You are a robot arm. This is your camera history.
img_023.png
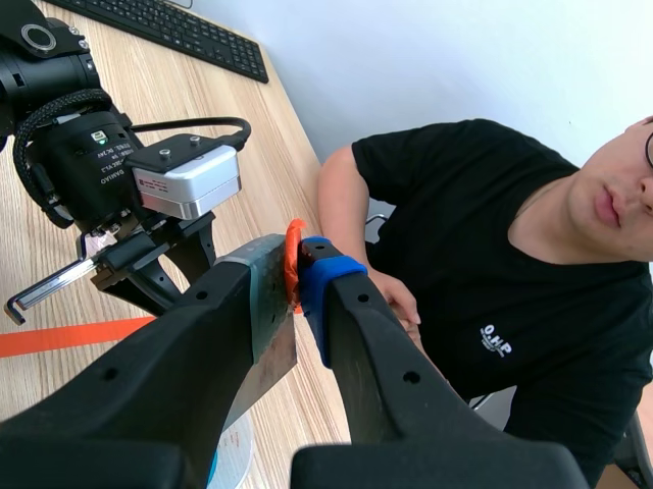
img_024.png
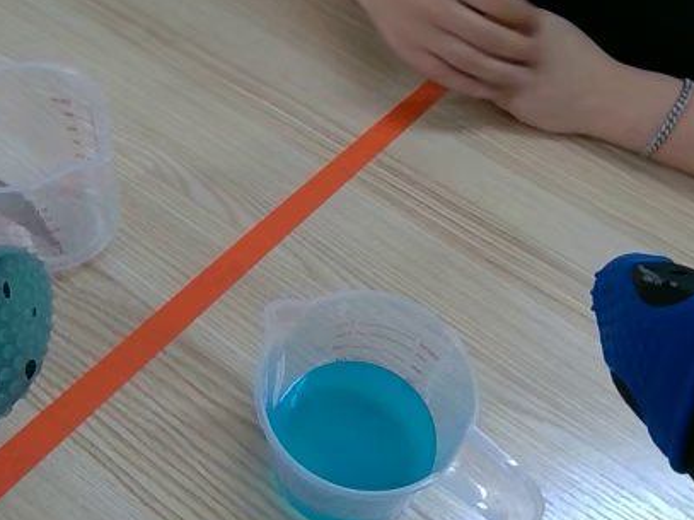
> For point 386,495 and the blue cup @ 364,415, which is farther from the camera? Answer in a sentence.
It's the blue cup @ 364,415.
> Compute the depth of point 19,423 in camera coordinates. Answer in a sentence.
It's roughly 339 millimetres from the lens.
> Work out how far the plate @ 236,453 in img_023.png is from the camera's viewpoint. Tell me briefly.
Looks like 321 millimetres.
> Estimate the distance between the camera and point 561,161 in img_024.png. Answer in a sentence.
I'd estimate 497 millimetres.
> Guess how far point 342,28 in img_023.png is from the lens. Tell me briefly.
Estimated at 846 millimetres.
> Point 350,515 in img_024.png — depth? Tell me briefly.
Roughly 283 millimetres.
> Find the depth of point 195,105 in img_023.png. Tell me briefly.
About 644 millimetres.
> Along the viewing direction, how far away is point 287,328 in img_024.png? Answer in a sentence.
It's 292 millimetres away.
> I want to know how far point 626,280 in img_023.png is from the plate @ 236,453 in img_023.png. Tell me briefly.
537 millimetres
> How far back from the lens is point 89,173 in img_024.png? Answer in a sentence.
I'd say 335 millimetres.
